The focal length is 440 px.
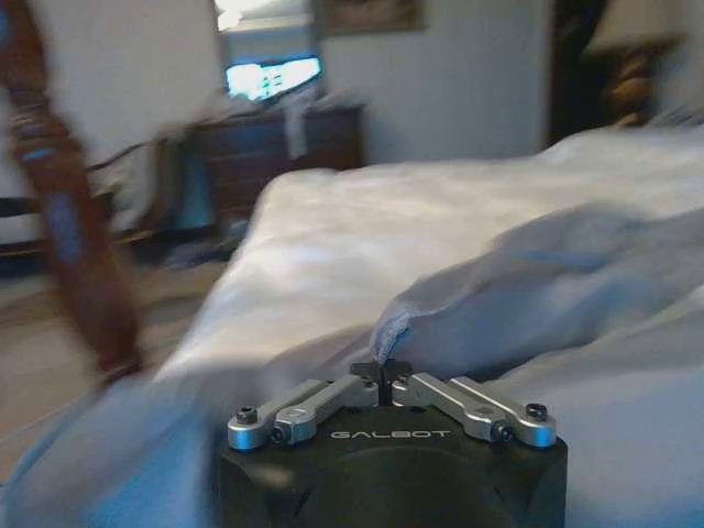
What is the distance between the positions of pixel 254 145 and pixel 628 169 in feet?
7.707

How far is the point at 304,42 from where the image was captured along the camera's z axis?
3.175 meters

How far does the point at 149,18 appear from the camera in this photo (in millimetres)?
3033

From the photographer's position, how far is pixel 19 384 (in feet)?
5.294

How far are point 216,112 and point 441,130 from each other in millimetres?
1763

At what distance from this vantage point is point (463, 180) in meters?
1.226

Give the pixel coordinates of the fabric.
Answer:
(396,328)

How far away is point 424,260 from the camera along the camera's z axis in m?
0.607

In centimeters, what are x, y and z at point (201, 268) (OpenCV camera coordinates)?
(-97.4, -0.5, 277.2)

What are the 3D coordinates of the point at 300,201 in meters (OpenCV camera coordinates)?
(-0.141, -0.181, 1.155)

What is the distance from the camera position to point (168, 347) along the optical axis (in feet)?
5.884

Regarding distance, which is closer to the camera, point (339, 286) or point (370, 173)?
point (339, 286)

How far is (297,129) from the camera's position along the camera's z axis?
2906mm

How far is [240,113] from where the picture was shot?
292.2 cm

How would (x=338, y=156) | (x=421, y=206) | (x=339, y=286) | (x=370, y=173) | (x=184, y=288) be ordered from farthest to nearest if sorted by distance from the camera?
(x=338, y=156)
(x=184, y=288)
(x=370, y=173)
(x=421, y=206)
(x=339, y=286)

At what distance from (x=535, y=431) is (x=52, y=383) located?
6.361ft

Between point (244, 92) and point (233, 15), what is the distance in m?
0.608

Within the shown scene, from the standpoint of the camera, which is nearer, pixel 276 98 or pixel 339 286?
pixel 339 286
